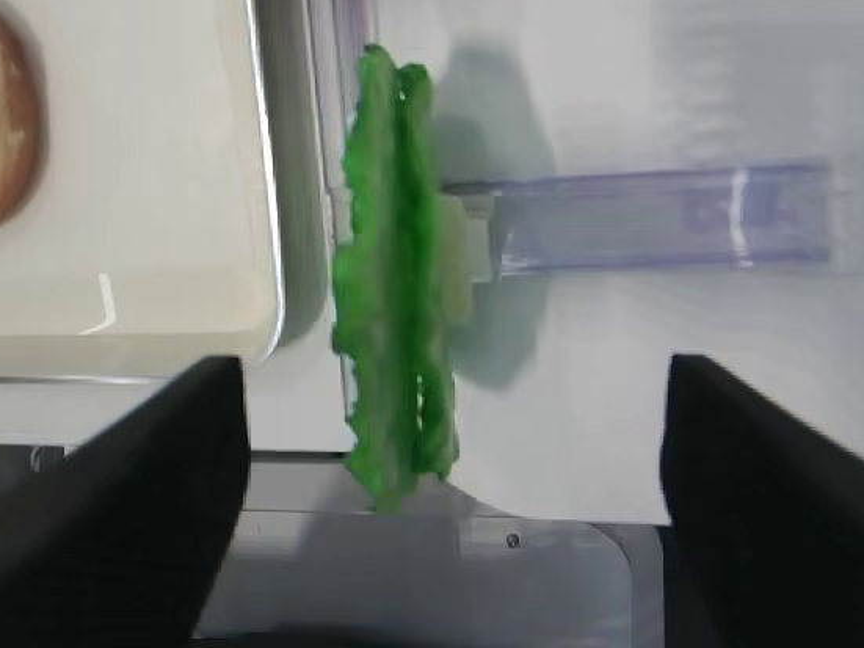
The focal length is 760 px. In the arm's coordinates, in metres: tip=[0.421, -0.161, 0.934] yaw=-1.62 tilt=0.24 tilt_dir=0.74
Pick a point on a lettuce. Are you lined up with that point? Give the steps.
Lettuce: at (395, 302)
Where the gripper would land: (525, 228)
Error right in the picture ≈ -0.021 m
Error up in the picture ≈ 0.003 m
Picture right, in the arm's axes = (cos(yaw), sin(yaw)) = (cos(-1.62), sin(-1.62)) = (-0.049, -0.999)
Picture up, in the arm's axes = (-sin(yaw), cos(yaw)) = (0.999, -0.049)
Move = error right × picture right + error up × picture up = -0.021 × (-0.049, -0.999) + 0.003 × (0.999, -0.049) = (0.004, 0.021) m
New position = tip + move = (0.421, -0.161) + (0.004, 0.021) = (0.425, -0.140) m
Length of the move = √(0.004² + 0.021²) = 0.021 m
Lined up (within 0.02 m)? 0.021 ≥ 0.02, so no
